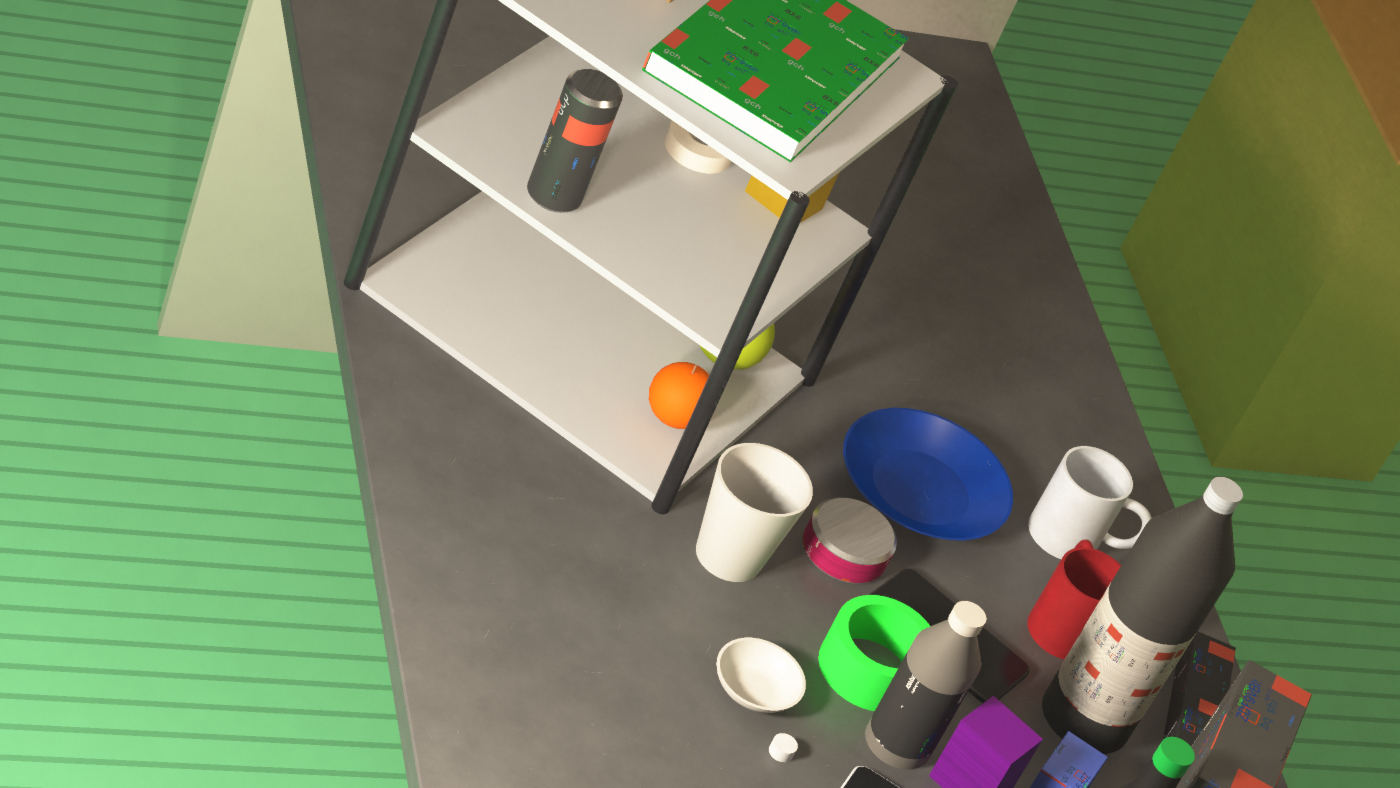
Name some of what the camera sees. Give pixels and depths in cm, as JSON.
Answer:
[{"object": "cup", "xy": [750, 509], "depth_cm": 279.8}, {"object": "bowl", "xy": [760, 675], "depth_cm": 279.7}]

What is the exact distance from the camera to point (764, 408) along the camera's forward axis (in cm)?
305.3

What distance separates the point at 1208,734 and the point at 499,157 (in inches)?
32.74

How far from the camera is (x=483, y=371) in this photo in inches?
116.63

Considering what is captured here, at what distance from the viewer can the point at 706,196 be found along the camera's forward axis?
294.7cm

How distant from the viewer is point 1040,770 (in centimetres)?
276.9

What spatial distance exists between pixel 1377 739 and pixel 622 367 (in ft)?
4.507

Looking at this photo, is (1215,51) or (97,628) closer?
(97,628)

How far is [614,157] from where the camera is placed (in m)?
2.944

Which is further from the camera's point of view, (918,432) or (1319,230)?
(1319,230)

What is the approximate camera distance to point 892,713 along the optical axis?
2.745 meters

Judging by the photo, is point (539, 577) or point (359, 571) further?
point (359, 571)

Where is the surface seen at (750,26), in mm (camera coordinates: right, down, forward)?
(45, -328, 2786)

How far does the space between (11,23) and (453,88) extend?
103.9 centimetres

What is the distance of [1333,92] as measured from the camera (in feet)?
13.159

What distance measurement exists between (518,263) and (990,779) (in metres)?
0.732

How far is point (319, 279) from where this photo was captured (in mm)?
3732

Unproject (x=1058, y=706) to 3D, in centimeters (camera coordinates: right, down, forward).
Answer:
(32.9, 28.7, 286.1)
